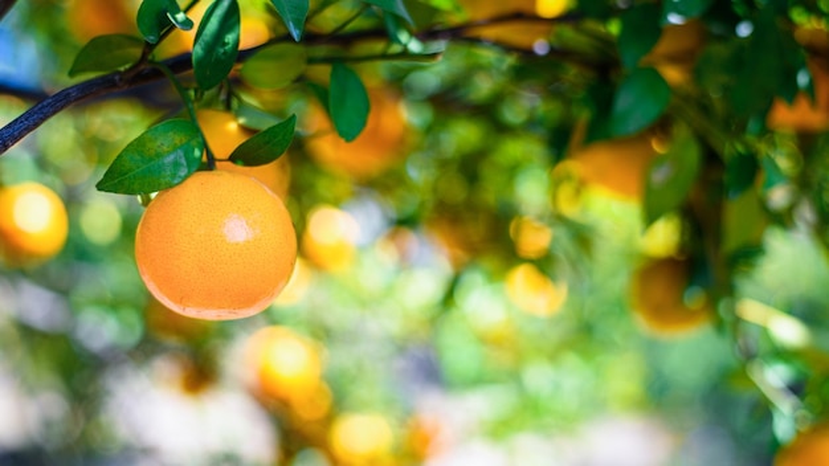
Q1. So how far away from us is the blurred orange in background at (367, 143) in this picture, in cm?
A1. 94.2 centimeters.

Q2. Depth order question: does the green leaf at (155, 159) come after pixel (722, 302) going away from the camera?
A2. No.

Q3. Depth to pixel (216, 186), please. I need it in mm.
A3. 531 millimeters.

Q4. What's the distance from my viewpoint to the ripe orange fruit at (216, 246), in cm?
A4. 52.9 centimeters.

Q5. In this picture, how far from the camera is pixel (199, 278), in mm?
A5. 526 millimeters.

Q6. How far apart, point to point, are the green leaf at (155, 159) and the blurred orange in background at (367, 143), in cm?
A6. 43.0 centimeters.

